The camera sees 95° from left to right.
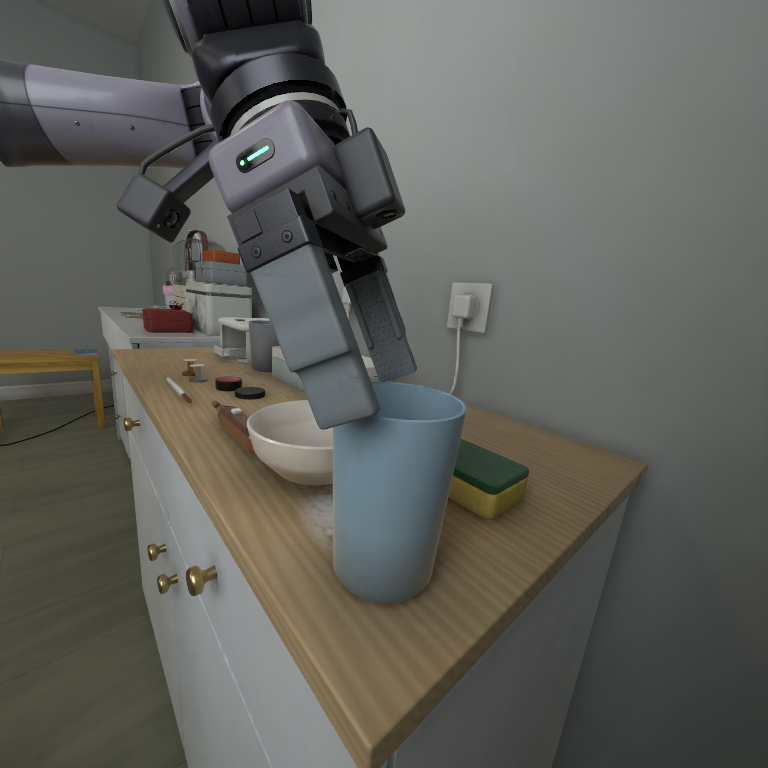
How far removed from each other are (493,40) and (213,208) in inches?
56.48

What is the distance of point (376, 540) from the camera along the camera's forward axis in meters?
0.188

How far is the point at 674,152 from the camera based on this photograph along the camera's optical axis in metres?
0.404

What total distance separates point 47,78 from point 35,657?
1.215 metres

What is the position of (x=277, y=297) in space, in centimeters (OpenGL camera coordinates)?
(-4.4, 3.5, -14.2)

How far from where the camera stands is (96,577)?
1086mm

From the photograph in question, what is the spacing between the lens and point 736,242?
374 mm

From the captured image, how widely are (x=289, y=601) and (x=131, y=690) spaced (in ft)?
3.239

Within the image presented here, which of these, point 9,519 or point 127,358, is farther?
point 9,519

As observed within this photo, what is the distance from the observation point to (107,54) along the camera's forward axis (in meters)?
2.380

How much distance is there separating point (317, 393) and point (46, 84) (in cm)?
41.6

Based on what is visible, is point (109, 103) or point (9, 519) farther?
point (9, 519)

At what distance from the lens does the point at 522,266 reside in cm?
55.0

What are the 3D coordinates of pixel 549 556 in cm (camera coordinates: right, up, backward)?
(12.1, -12.6, -25.4)

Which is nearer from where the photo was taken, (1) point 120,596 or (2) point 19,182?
(1) point 120,596

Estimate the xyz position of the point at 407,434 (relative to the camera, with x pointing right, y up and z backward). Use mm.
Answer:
(11, -25, -169)

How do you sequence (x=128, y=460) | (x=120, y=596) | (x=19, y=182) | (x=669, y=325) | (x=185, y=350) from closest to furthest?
(x=669, y=325)
(x=185, y=350)
(x=120, y=596)
(x=128, y=460)
(x=19, y=182)

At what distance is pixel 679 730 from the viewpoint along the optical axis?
45.4 cm

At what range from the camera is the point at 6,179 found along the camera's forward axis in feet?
7.271

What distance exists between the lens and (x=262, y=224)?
0.138 meters

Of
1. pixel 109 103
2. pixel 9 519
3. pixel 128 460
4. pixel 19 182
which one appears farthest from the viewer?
pixel 19 182

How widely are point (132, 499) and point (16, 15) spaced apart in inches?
118.37

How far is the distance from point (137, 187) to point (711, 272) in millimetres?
541
